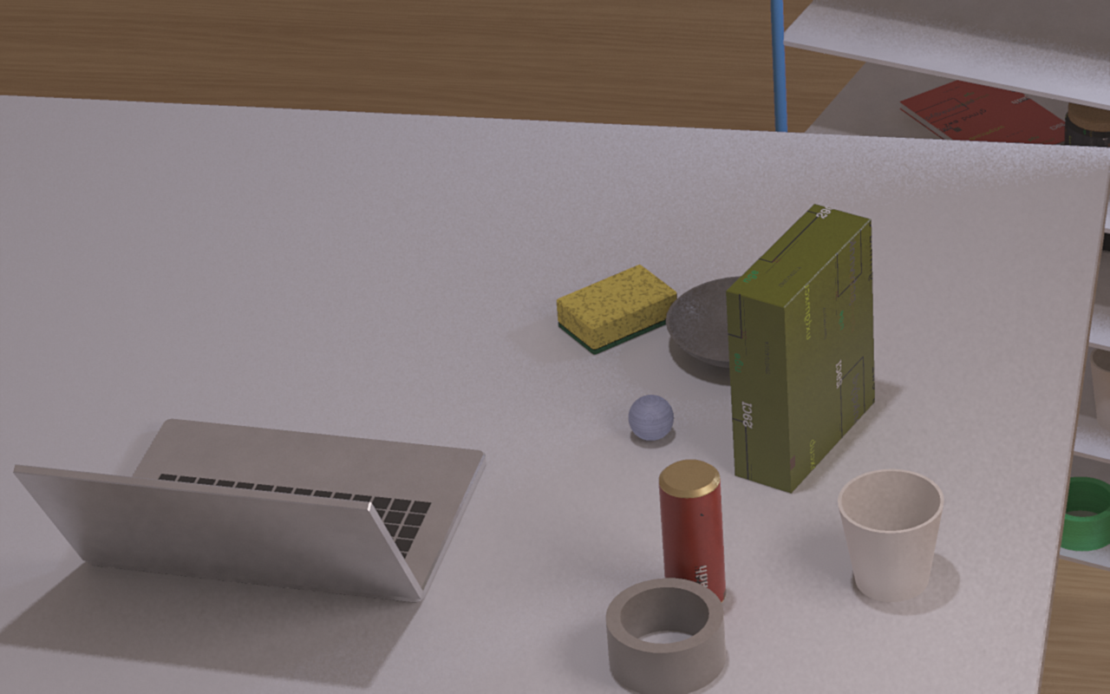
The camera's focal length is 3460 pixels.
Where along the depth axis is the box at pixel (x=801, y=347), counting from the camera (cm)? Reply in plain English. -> The z-distance from the camera to the box at pixel (x=801, y=347) is 309 centimetres.
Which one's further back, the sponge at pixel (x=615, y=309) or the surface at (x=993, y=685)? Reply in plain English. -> Between the sponge at pixel (x=615, y=309) and the surface at (x=993, y=685), the greater distance from the camera belongs to the sponge at pixel (x=615, y=309).
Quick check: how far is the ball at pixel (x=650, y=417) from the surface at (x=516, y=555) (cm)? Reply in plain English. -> In the real scene, the ball at pixel (x=650, y=417) and the surface at (x=516, y=555) are separated by 20 centimetres, point to point.
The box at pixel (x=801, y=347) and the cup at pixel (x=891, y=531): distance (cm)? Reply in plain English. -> Measured in 3D, the distance from the box at pixel (x=801, y=347) to the cup at pixel (x=891, y=531) is 22 centimetres.
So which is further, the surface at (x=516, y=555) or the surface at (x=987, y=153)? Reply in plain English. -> Of the surface at (x=516, y=555) and the surface at (x=987, y=153), the more distant from the viewpoint is the surface at (x=987, y=153).
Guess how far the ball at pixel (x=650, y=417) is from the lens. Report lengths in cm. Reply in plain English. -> From where the picture was taken, the ball at pixel (x=650, y=417) is about 321 centimetres away.
